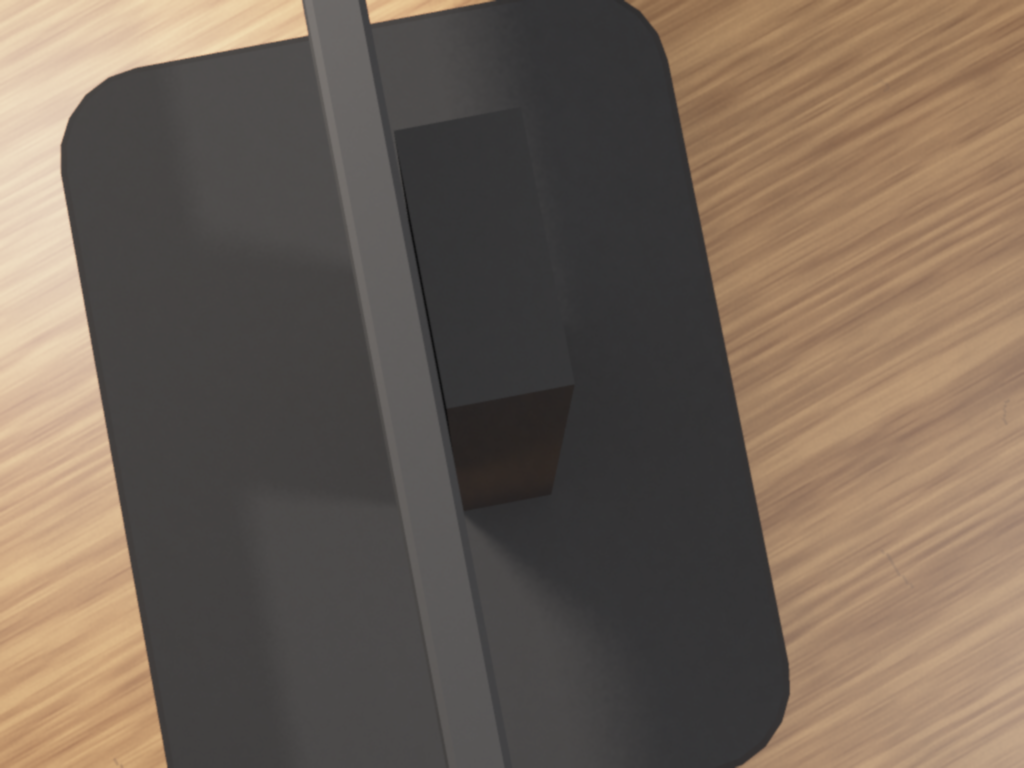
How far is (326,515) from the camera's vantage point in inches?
36.03

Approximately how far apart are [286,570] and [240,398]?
4.9 centimetres

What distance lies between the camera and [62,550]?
92.4 cm

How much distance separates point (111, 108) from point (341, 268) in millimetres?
77

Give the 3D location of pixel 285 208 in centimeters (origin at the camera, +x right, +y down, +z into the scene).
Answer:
(-6.2, -4.8, 92.4)

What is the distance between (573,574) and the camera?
0.914 meters

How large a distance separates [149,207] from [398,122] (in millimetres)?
72

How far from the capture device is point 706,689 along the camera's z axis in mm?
910

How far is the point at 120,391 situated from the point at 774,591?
0.609 feet

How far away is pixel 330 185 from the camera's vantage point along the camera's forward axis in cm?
92.5

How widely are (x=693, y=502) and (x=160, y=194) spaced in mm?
168

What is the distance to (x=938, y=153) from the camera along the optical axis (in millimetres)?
937

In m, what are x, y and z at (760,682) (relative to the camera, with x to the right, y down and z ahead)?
(0.067, 0.080, 0.911)

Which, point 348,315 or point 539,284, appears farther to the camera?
point 348,315

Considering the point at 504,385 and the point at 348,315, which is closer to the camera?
the point at 504,385

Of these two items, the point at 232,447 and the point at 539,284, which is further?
the point at 232,447

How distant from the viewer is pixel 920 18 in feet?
3.088

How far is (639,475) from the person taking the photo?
91.7 cm

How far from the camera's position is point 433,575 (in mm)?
438

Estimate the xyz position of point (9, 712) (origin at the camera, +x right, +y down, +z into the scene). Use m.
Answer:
(-0.137, 0.089, 0.919)

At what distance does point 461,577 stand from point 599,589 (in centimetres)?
47.8
